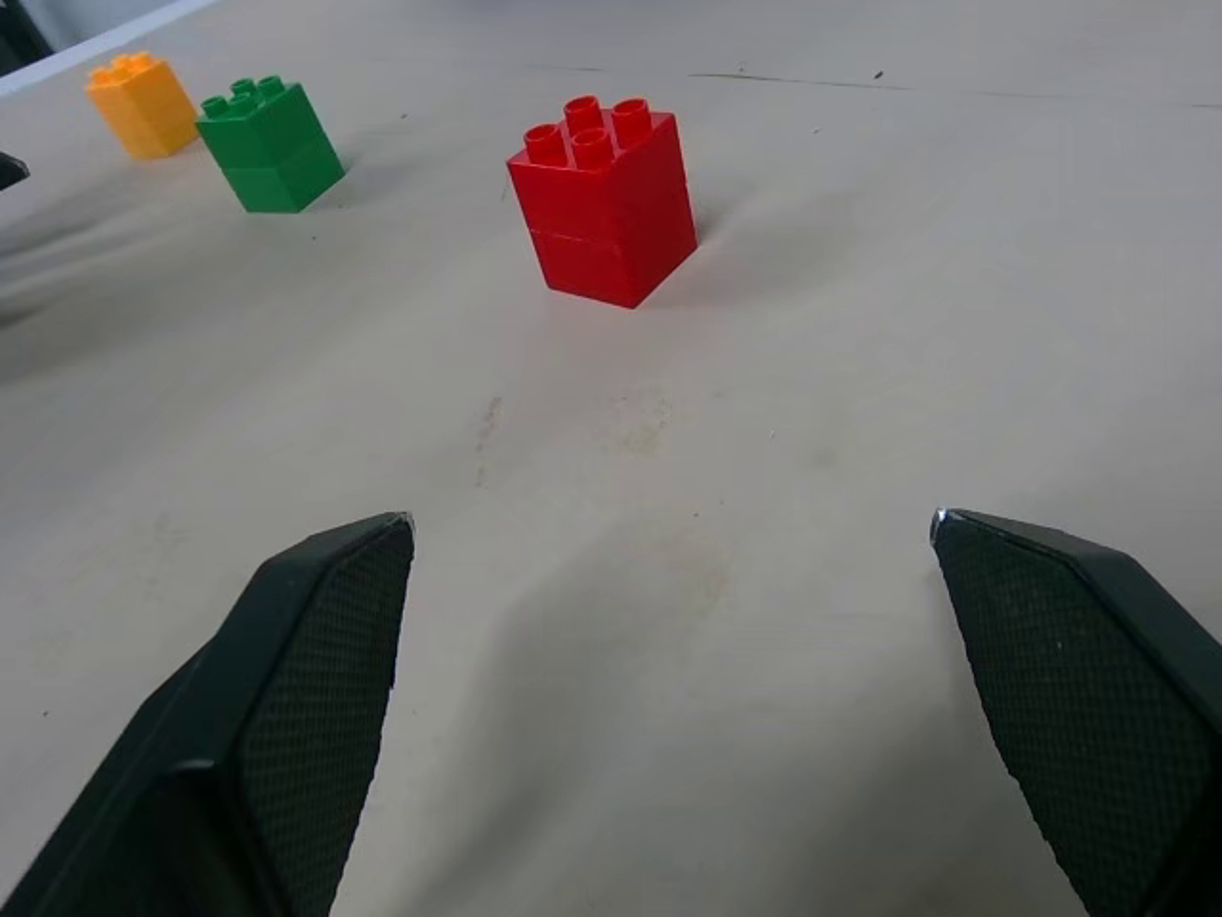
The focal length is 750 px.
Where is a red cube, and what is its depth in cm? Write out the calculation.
Position in the image: (600, 201)
Opposite edges: (523, 217), (689, 187)
Span in pixels = √((689 - 523)² + (217 - 187)²) = 169 px
True span ≈ 4.2 cm
Depth = focal length × true span / span in pixels = 750 × 4.2 / 169 = 18.6 cm
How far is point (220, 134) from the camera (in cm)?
27.0
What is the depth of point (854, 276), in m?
0.170
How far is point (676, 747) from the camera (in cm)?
10.7
